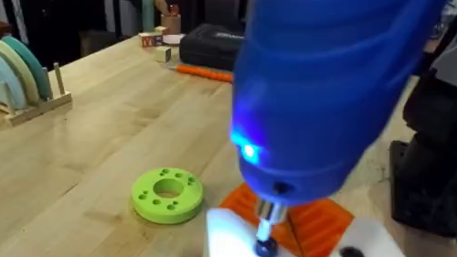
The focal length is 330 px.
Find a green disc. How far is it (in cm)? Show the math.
Position in the image: (168, 189)
Edge pixels: (132, 195), (202, 195)
Apparent size = 202 - 132 = 70 px
Actual size: about 8.5 cm
Depth = focal length * actual size / apparent size = 330 * 8.5 / 70 = 40.1 cm
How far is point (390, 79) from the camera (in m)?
0.09
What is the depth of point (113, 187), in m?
0.44
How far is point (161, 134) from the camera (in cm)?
55.1
